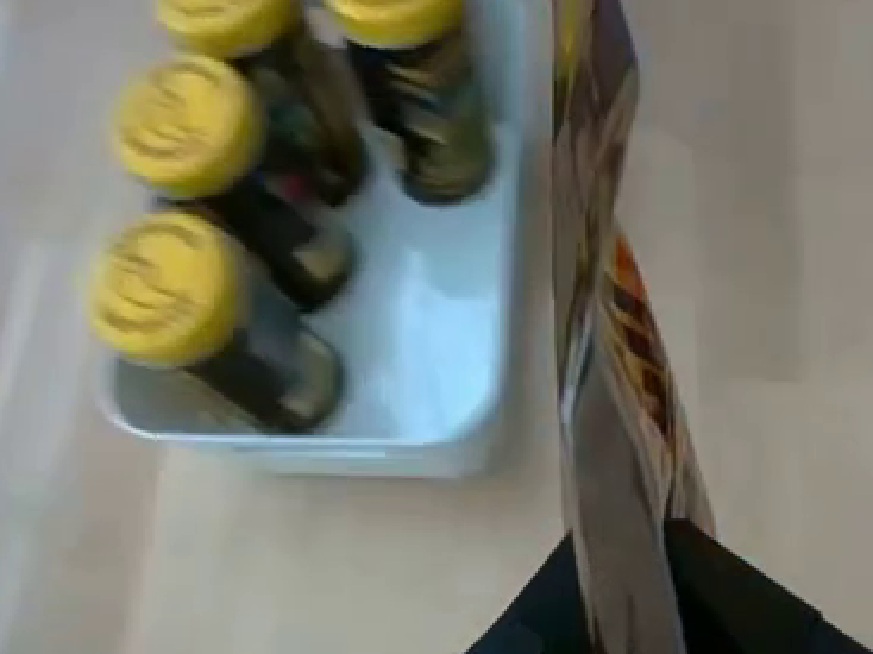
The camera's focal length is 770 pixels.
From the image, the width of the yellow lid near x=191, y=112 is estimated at forty-nine millimetres.
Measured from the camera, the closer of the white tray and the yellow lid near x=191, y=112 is the yellow lid.
